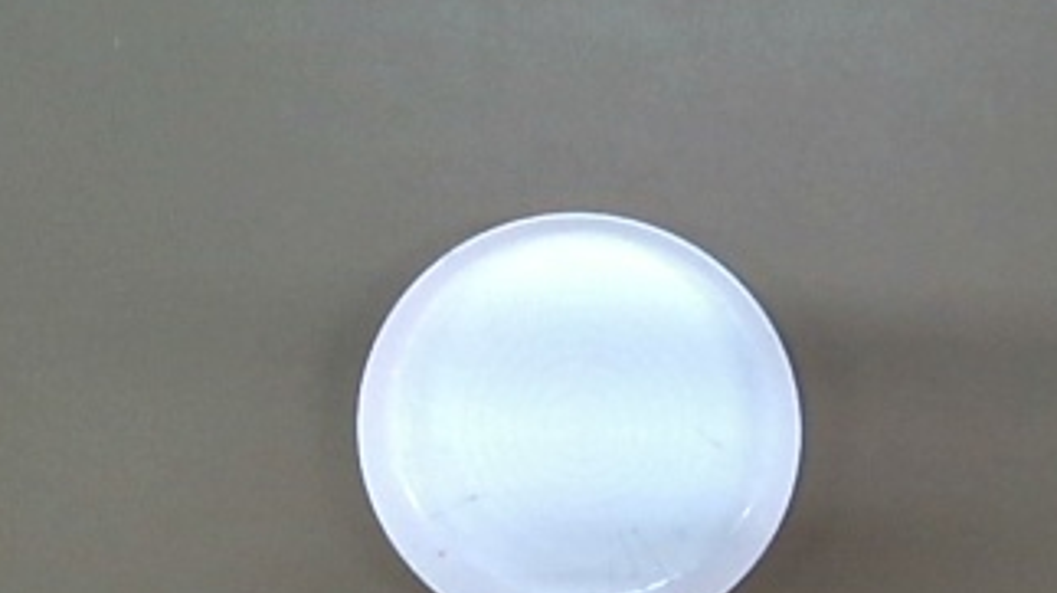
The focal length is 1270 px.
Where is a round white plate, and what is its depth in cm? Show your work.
Position in the image: (580, 430)
Edge pixels: (358, 430), (800, 430)
Size in the image = 800 - 358 = 442 px
Actual size ≈ 18.5 cm
Depth = focal length · actual size / size in the image = 1270 · 18.5 / 442 = 53.2 cm
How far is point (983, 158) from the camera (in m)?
0.530
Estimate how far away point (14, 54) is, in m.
0.523
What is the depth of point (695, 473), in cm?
54.1
